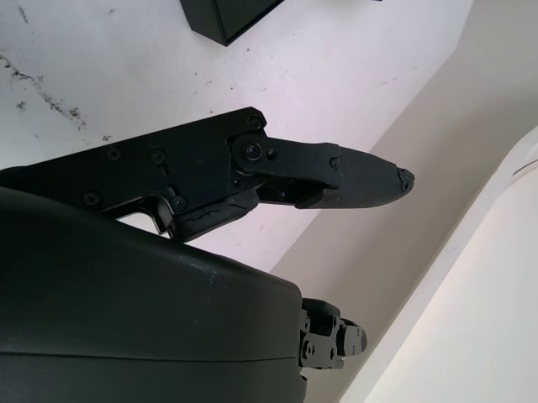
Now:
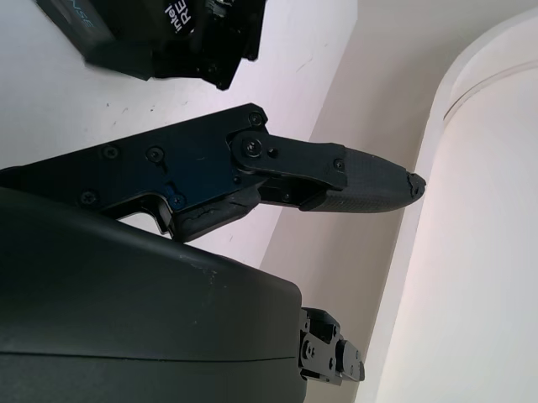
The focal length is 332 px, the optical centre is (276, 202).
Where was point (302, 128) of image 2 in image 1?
[363, 142]
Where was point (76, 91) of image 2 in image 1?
[172, 53]
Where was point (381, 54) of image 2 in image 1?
[467, 91]
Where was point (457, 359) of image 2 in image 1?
out of view
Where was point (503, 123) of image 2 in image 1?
out of view
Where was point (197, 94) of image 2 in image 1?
[277, 83]
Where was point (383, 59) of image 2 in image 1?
[468, 97]
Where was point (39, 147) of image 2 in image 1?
[125, 96]
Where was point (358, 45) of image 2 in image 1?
[446, 76]
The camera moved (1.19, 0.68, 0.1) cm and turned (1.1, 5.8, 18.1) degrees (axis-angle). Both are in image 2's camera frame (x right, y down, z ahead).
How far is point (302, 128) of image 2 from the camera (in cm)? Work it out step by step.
Same point in image 1: (363, 142)
Lens distortion: small
Corrected for the turn = (363, 142) rotated by (-1.1, -5.8, -18.1) degrees = (307, 131)
Disparity in x = 307 - 302 = 5 px, too small to triangulate
Depth: about 73.5 cm
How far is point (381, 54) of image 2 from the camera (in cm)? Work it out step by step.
Same point in image 1: (467, 91)
Lens distortion: small
Corrected for the turn = (467, 91) rotated by (-1.1, -5.8, -18.1) degrees = (384, 57)
Disparity in x = 384 - 381 = 3 px, too small to triangulate
Depth: about 91.5 cm
